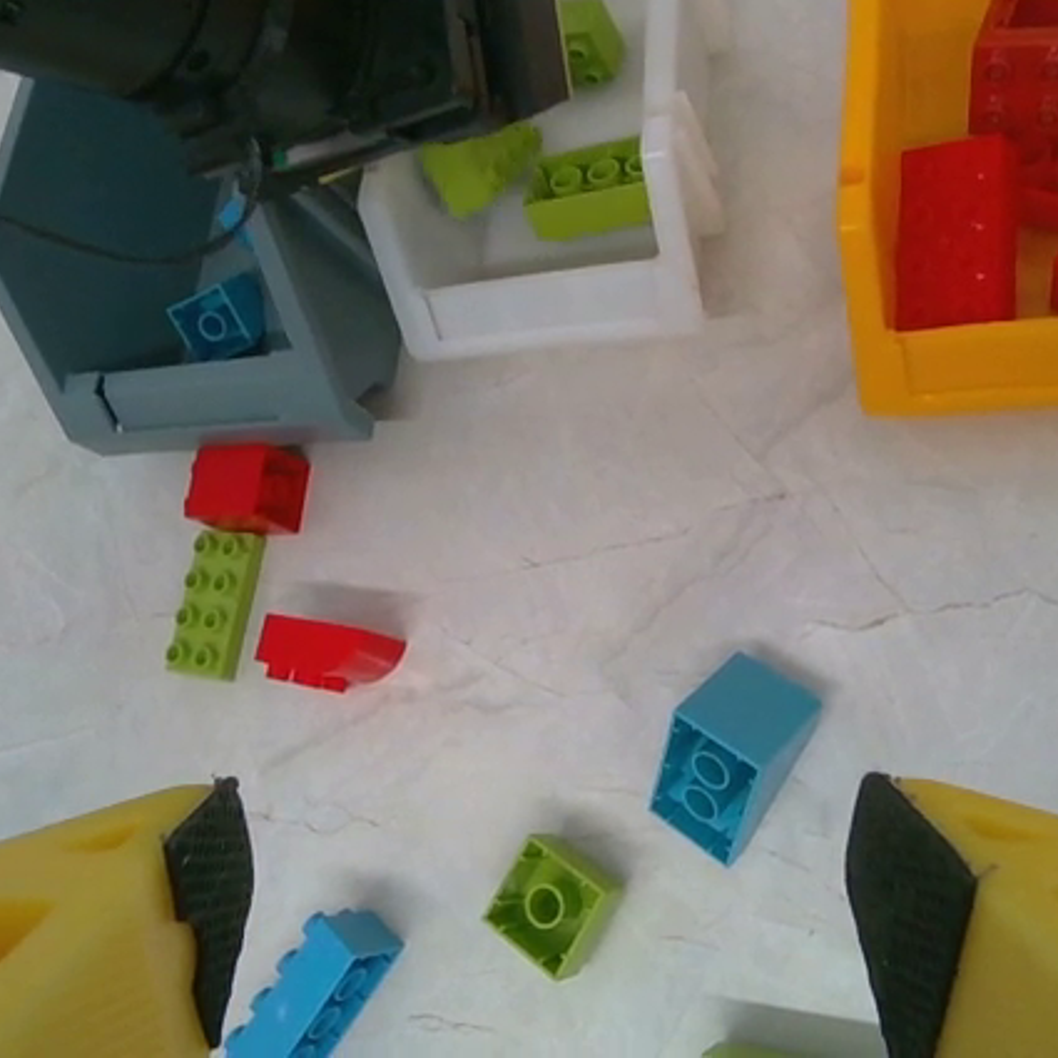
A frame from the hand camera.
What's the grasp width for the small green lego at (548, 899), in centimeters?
3.5 cm
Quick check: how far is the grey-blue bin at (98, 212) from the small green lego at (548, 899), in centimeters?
35.8 cm
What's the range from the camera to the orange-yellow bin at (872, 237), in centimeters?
28.2 cm
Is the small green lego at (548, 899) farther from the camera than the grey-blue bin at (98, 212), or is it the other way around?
The grey-blue bin
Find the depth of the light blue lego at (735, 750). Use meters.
0.285 m
